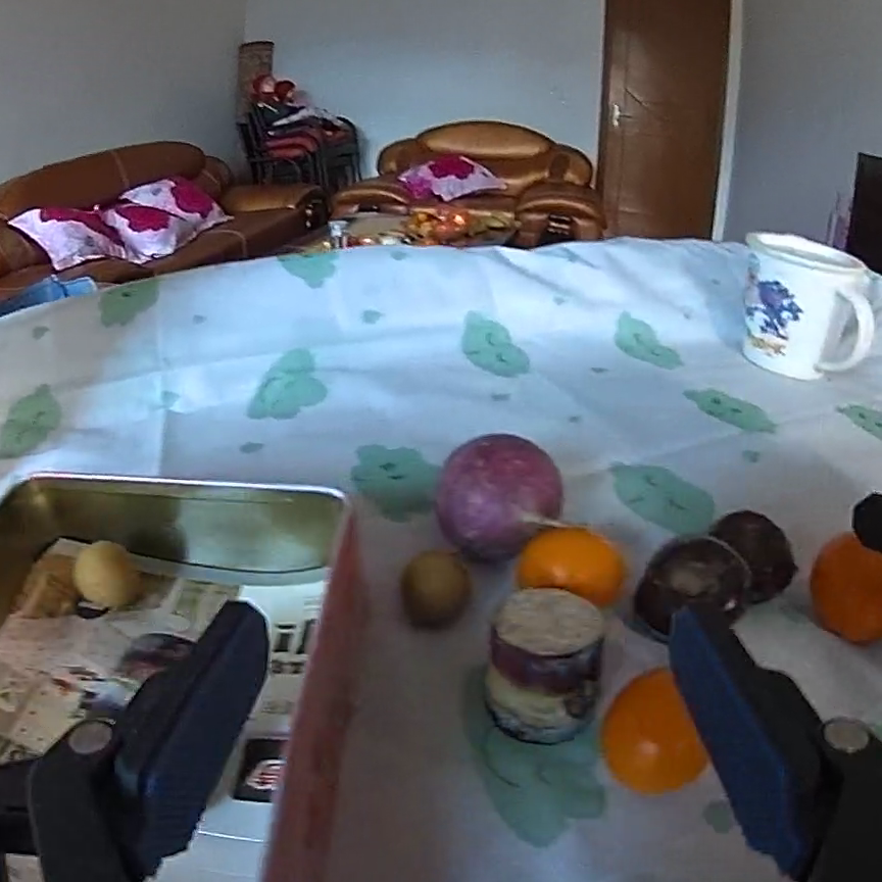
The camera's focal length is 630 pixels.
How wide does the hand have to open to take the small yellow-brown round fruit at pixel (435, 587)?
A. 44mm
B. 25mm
B
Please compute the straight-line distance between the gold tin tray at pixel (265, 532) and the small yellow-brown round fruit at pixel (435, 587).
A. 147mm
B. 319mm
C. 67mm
C
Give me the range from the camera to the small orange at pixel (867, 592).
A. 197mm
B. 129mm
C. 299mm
A
